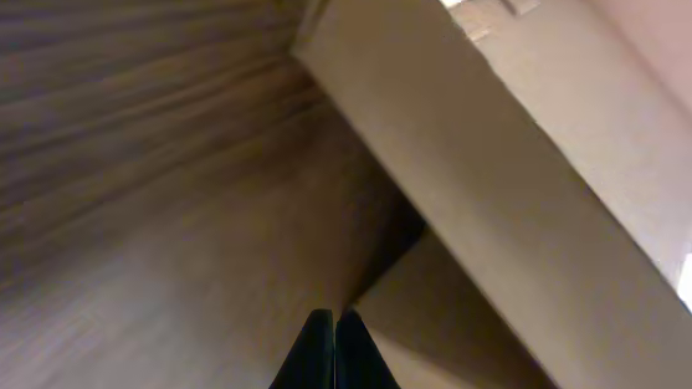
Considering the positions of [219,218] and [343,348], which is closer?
[343,348]

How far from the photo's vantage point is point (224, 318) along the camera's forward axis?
0.386 ft

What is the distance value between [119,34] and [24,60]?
1.8 cm

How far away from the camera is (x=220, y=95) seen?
0.329 feet

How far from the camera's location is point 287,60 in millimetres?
113

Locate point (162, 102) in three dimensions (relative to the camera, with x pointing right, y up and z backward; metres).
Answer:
(-0.042, 0.021, -0.090)

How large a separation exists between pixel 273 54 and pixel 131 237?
0.06 meters

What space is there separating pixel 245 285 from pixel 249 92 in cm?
5.6

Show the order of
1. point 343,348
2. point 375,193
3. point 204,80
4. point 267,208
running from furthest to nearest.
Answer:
point 375,193, point 267,208, point 204,80, point 343,348

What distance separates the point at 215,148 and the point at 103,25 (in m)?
0.04

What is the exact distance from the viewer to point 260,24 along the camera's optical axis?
104mm

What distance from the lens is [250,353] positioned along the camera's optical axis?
12.9 centimetres

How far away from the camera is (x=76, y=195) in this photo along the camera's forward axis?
8.2cm

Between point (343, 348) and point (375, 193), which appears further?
point (375, 193)

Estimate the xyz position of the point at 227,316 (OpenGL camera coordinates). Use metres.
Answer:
(-0.035, -0.036, -0.119)

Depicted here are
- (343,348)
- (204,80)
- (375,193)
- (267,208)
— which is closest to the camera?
(343,348)

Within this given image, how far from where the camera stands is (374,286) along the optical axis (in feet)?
0.56

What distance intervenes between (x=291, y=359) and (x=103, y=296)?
0.05 meters

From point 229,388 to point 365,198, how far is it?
7.9 centimetres

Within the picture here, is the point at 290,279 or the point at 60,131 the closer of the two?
the point at 60,131

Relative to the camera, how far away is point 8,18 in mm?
68

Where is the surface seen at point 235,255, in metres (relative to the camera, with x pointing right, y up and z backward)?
(-0.032, -0.017, -0.115)

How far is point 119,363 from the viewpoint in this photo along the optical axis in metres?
0.10
